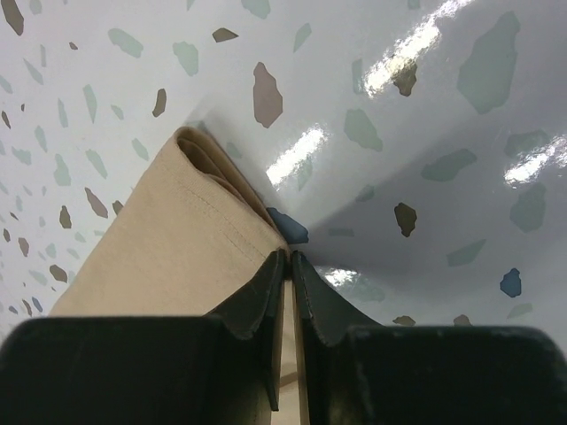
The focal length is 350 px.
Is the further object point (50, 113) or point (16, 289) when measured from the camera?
point (16, 289)

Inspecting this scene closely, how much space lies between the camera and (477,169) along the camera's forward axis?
0.109 metres

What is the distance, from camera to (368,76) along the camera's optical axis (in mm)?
111

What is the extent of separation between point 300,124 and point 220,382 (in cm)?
10.7

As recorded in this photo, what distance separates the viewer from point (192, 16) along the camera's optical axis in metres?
0.129

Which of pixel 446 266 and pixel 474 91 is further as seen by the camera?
pixel 446 266

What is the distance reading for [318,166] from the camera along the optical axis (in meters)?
0.132

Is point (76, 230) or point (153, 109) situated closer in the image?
point (153, 109)

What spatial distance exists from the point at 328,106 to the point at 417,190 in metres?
0.042

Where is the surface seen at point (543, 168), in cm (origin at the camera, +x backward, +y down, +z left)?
(-10.1, -1.4, -7.4)

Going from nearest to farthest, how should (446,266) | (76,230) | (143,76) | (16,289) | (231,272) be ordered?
(446,266) < (143,76) < (231,272) < (76,230) < (16,289)

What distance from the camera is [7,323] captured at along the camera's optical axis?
0.353m

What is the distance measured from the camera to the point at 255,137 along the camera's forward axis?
0.454ft

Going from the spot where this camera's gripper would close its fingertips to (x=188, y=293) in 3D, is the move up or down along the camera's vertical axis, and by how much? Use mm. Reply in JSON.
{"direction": "down", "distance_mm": 25}

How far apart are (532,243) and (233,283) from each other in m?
0.127

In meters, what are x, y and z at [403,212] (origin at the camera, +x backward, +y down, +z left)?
(-0.124, -0.002, -0.040)

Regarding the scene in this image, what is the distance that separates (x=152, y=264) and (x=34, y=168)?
101 mm

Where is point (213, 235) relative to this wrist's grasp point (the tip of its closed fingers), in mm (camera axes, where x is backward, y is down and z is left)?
(-18, -9, 35)

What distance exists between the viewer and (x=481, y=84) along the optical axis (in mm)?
99

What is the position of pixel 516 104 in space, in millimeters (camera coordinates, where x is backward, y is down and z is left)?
(-97, -32, -64)

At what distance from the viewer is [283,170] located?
13.9 cm

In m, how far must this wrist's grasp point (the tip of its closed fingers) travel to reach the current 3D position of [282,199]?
0.026

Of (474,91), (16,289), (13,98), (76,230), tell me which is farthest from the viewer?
(16,289)

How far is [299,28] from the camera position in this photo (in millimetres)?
115

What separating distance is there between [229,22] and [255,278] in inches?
3.59

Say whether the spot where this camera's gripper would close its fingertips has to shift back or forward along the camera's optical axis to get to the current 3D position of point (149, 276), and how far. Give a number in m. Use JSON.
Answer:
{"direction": "forward", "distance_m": 0.060}

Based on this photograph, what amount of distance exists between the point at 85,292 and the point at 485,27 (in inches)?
10.91
